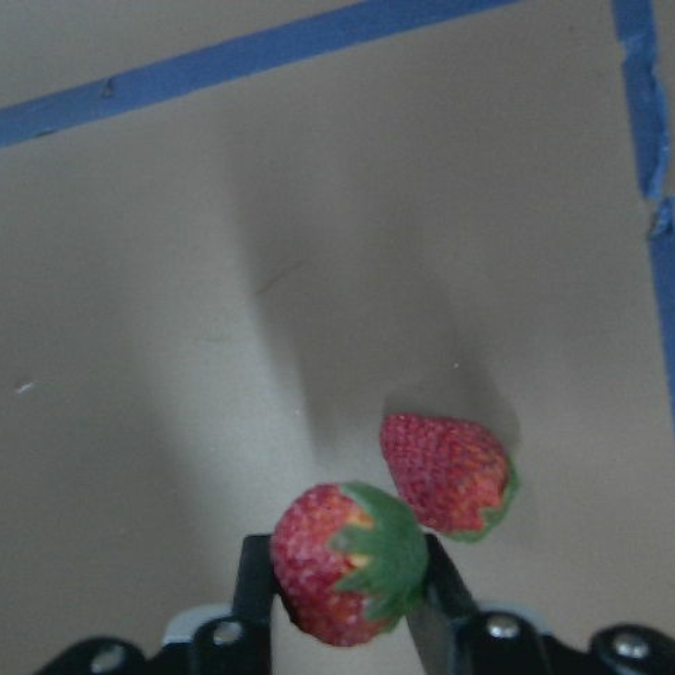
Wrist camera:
Say whether the strawberry at (348, 542) is less than 0.05 meters from the pincer tips. Return a boolean. -> True
